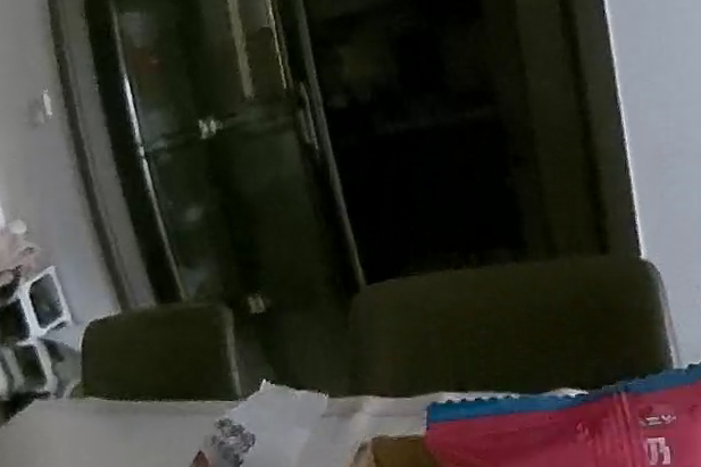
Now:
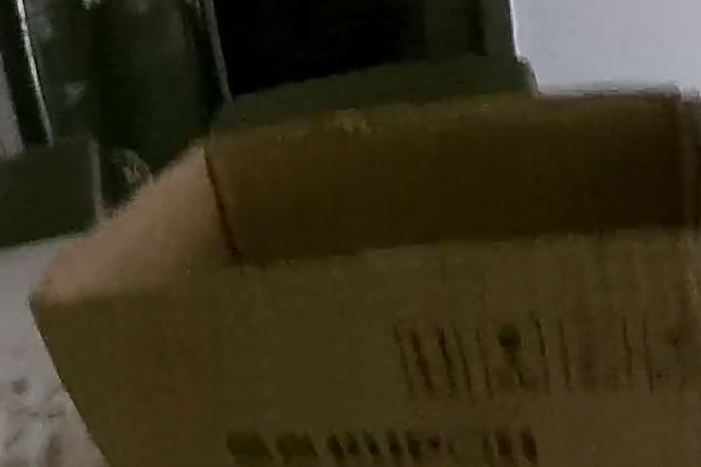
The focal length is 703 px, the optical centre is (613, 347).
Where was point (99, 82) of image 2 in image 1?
[218, 199]
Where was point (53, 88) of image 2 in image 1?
[172, 207]
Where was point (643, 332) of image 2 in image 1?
out of view
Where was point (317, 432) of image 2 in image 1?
out of view
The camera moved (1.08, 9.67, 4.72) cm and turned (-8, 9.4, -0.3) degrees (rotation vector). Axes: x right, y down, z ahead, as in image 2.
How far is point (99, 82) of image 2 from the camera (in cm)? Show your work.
In image 1: (218, 199)
Lens distortion: too large to triangulate
Depth by eye ≈ 136.4 cm
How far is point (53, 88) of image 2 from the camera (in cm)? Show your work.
In image 1: (172, 207)
Lens distortion: too large to triangulate
Depth by eye ≈ 135.3 cm
